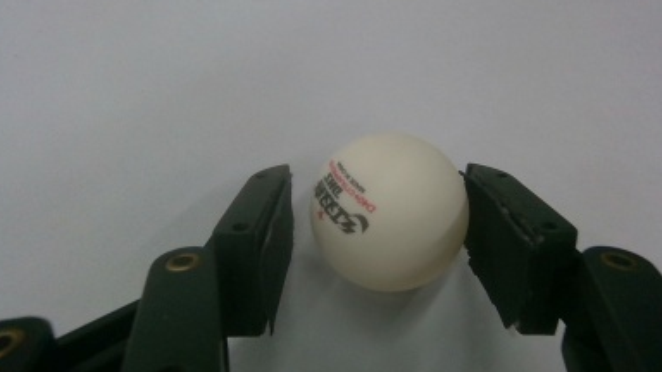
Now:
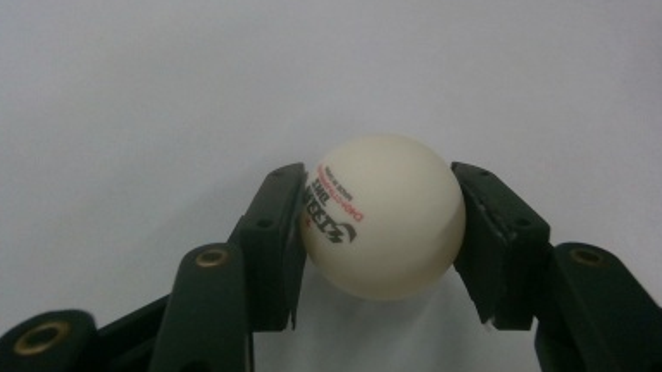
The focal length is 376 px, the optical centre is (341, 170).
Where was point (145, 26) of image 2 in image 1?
[188, 79]
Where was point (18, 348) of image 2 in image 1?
on the gripper
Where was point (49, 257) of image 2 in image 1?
hidden
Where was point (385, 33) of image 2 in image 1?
[437, 84]
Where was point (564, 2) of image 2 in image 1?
[632, 47]
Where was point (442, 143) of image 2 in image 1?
hidden
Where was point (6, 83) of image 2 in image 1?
[47, 140]
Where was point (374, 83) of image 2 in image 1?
[428, 140]
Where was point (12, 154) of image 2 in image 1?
[47, 218]
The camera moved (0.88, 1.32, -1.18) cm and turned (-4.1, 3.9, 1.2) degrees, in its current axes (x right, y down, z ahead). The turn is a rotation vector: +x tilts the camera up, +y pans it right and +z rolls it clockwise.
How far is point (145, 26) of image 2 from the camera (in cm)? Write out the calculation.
In image 1: (188, 79)
Lens distortion: small
With the camera's turn undone = (188, 79) rotated by (4.1, -3.9, -1.2) degrees = (151, 50)
Disparity in y = 50 − 26 = 24 px
Pixels from centre = 50 − 170 = -120 px
Depth = (focal length × move down − pixels from centre × move ahead) ÷ disparity = (376 × 1.32 − (-120) × (-1.18)) ÷ 24 = (496.32 − 141.6) ÷ 24 = 354.72 ÷ 24 = 14.8 cm
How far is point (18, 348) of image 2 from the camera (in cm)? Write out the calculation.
In image 1: it moves with the camera, so can't triangulate
Depth by eye ≈ 5.1 cm
